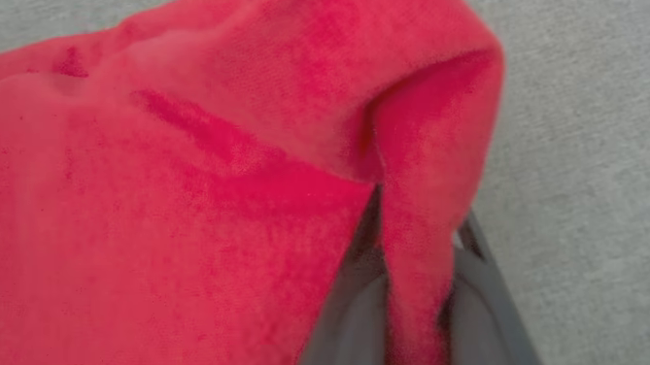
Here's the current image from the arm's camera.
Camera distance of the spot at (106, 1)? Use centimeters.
20.0 cm.
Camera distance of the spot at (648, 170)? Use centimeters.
15.6 cm.
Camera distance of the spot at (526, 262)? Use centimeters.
15.8 cm.
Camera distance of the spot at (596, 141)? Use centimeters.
16.1 cm.
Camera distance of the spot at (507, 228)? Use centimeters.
16.2 cm.
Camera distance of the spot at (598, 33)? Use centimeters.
16.8 cm.
